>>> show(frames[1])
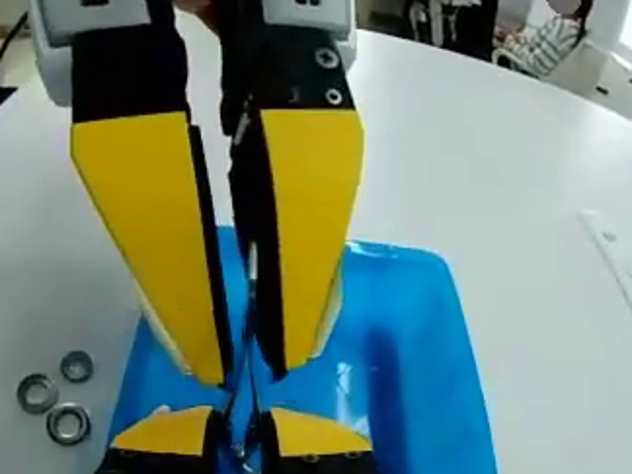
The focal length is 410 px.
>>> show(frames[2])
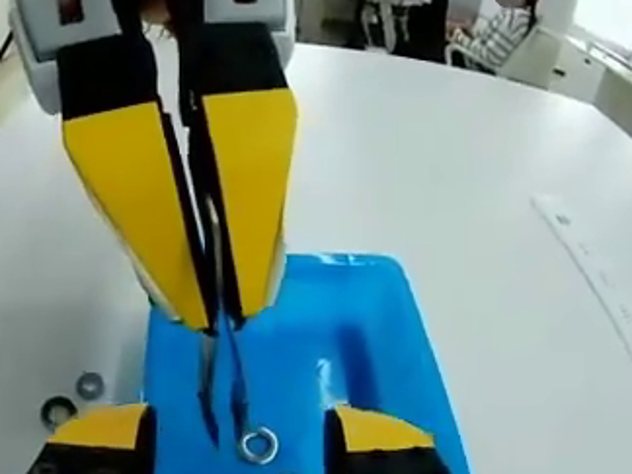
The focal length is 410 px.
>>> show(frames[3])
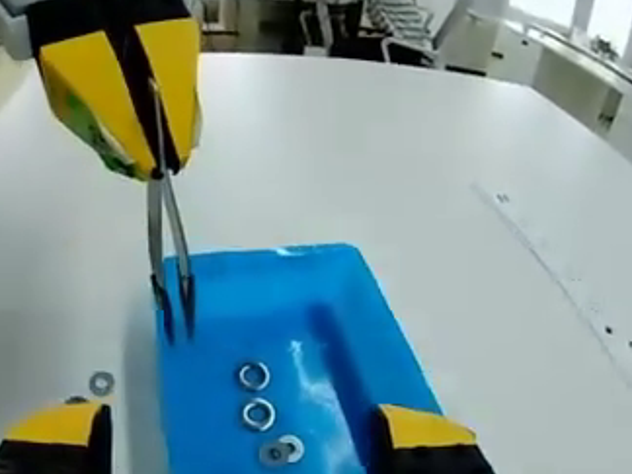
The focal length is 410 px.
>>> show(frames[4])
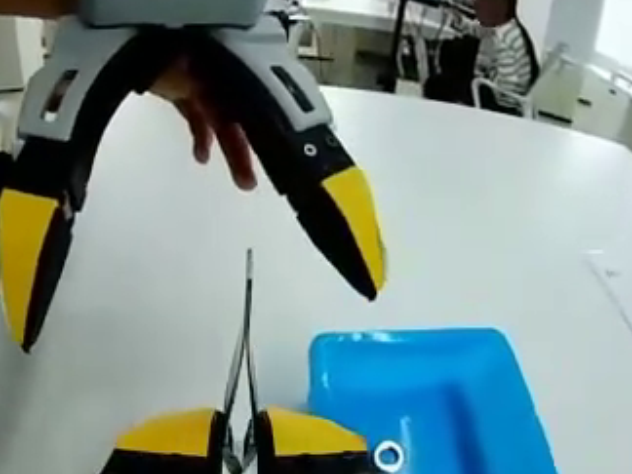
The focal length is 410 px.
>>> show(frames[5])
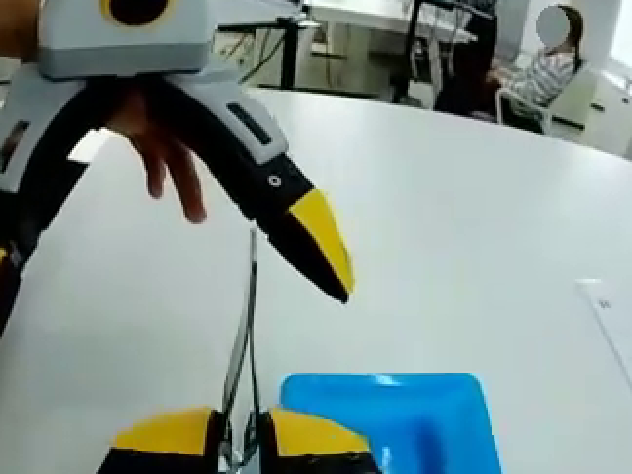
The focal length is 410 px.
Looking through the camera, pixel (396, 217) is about eighteen inches away.
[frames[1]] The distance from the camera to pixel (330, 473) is three inches.
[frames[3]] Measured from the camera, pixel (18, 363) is eight inches away.
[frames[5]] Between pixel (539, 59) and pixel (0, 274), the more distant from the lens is pixel (539, 59).
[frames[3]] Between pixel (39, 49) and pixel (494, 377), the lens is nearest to pixel (39, 49).
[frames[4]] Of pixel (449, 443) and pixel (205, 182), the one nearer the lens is pixel (449, 443).
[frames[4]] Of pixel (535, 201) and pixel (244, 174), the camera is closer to pixel (244, 174).
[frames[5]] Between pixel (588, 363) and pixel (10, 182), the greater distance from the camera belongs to pixel (588, 363).
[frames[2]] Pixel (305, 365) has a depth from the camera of eight inches.
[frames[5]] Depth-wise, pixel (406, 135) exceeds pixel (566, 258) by seven inches.
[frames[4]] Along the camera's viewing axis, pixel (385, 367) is nine inches out.
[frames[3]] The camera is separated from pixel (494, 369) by ten inches.
